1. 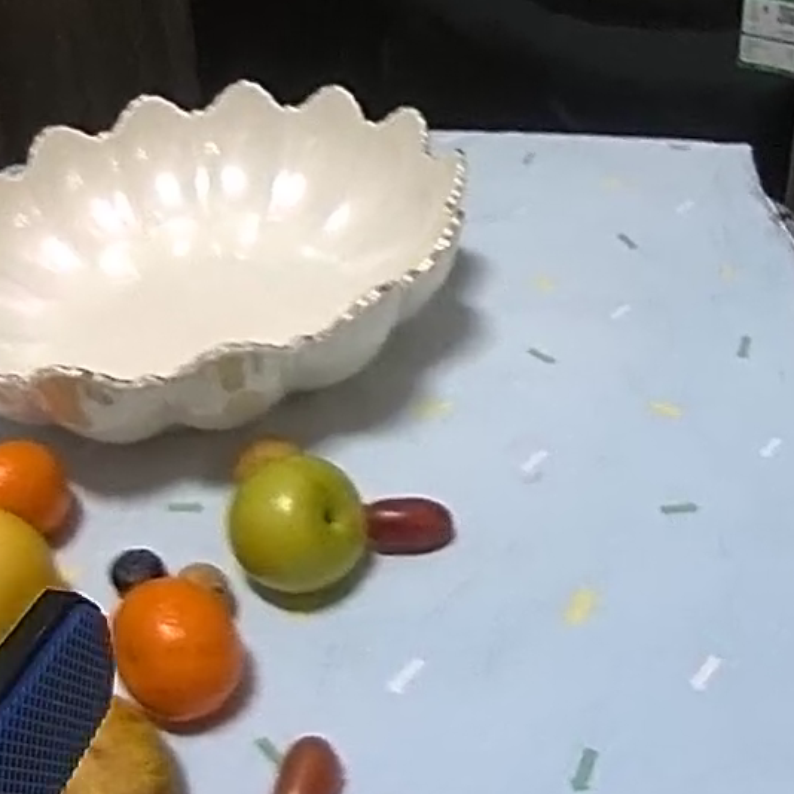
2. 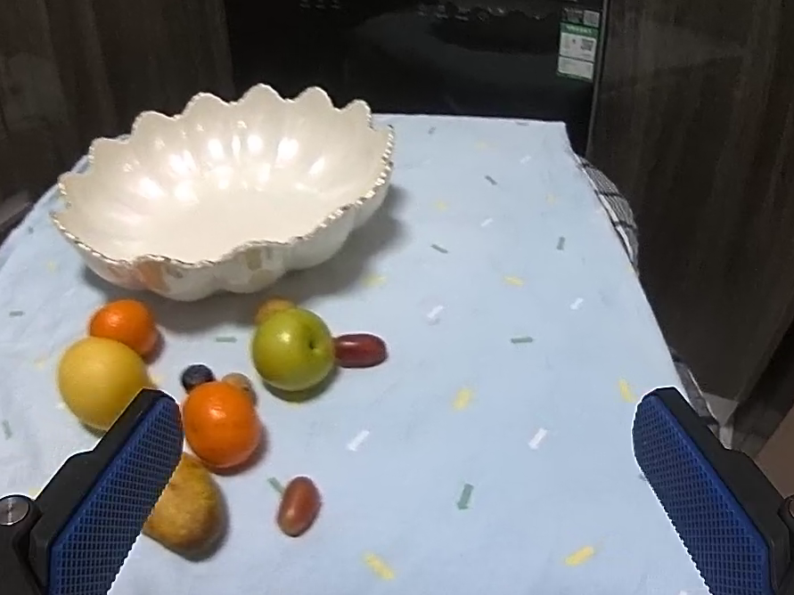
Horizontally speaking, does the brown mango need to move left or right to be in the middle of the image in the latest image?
right
